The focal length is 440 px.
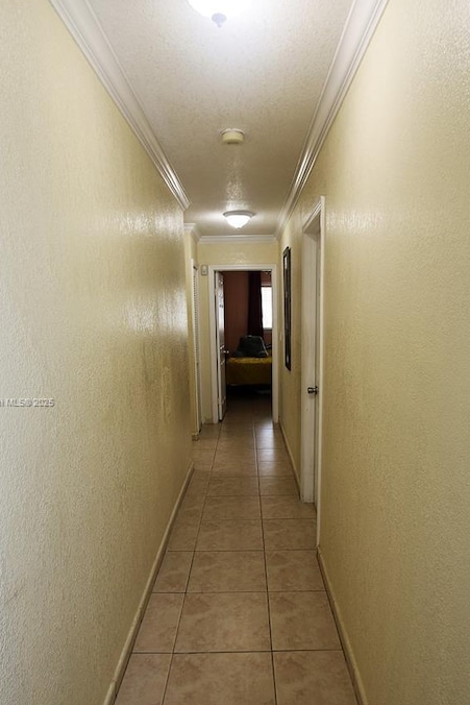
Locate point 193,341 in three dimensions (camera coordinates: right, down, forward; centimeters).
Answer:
(-45, -9, 498)

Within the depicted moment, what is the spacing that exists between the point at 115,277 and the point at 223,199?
89.3 inches

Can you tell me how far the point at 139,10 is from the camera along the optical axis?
4.94 feet

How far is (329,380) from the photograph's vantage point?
7.23 feet

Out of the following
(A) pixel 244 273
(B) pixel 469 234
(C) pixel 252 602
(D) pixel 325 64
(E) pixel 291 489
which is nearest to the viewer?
(B) pixel 469 234

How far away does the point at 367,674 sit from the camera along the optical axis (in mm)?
1438

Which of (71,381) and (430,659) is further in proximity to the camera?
(71,381)

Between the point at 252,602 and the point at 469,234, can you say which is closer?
the point at 469,234

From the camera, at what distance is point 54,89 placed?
1.36 metres

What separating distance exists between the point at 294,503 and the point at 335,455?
1452mm

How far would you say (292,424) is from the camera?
4096 millimetres

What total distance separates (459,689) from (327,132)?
224cm

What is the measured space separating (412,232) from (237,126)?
1560mm

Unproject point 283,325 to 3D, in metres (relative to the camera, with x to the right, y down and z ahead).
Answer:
(0.53, -0.26, 4.76)

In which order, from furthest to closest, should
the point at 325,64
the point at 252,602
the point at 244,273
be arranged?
the point at 244,273, the point at 252,602, the point at 325,64

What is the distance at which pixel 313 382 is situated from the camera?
3182 mm

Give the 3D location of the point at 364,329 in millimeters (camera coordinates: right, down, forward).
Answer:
(458, -75, 1561)

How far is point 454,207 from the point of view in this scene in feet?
2.91

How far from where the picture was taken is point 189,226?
193 inches

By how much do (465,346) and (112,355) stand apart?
4.34 ft

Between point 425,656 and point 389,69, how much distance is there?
5.06 ft

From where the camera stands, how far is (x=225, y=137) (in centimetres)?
246

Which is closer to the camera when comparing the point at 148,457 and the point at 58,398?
the point at 58,398
